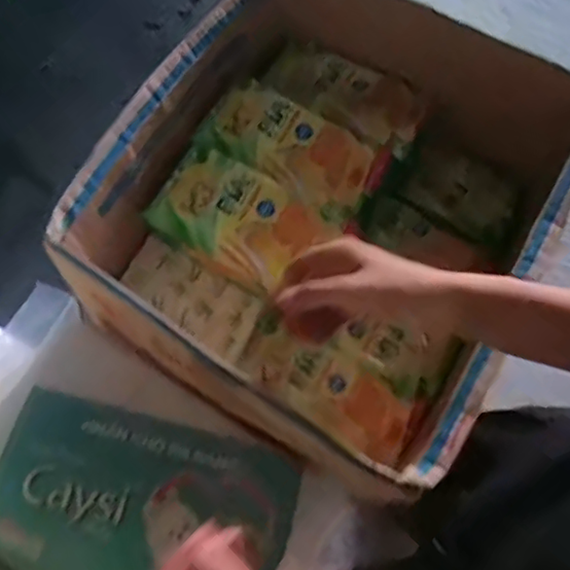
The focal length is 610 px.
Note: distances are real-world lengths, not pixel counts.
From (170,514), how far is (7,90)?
141.0 centimetres

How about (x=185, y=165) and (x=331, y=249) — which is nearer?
(x=331, y=249)

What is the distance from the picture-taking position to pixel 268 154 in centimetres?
67.0

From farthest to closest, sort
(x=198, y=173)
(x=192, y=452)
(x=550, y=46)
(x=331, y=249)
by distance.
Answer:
(x=550, y=46) > (x=198, y=173) > (x=192, y=452) > (x=331, y=249)

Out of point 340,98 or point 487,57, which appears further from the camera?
point 340,98

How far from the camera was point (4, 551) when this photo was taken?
0.53 m

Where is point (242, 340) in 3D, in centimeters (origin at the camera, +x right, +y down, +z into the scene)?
(-4.7, 6.0, 67.2)

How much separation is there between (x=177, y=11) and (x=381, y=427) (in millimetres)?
1661

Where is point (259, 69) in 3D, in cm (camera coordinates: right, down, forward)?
(-3.1, -26.2, 72.3)

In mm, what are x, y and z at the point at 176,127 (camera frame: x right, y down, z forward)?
(-117, -170, 644)

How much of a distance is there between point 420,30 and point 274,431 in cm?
44.4

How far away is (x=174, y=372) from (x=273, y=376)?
122mm

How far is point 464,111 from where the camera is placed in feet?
2.19

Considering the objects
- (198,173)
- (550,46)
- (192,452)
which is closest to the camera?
(192,452)

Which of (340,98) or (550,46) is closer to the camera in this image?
(340,98)

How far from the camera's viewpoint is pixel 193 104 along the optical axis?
2.178 ft

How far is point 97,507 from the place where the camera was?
0.55 meters

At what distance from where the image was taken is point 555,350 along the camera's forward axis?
1.355 ft

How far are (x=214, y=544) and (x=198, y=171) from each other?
0.43m

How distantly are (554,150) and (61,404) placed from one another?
56.1 centimetres

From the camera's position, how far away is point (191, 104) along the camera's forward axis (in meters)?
0.66

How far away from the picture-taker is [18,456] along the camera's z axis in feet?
1.84

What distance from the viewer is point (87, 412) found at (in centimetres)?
57.5
